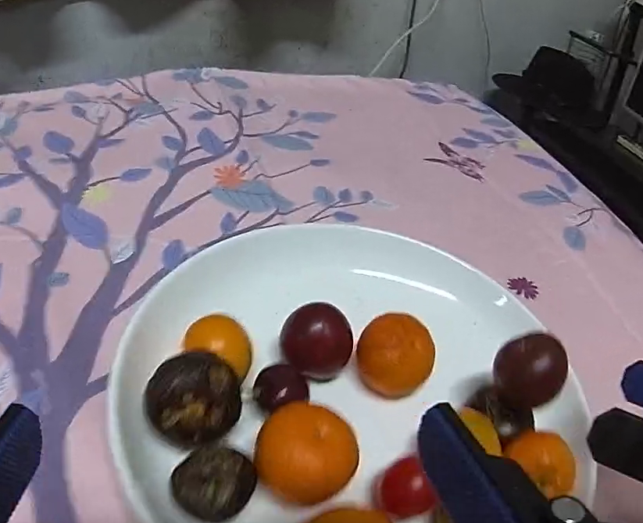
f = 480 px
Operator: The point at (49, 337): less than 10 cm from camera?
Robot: No.
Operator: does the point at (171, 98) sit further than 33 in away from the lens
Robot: No.
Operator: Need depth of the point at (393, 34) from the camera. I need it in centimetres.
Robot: 109.0 cm.
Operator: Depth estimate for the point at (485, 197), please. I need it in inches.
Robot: 18.2 in.
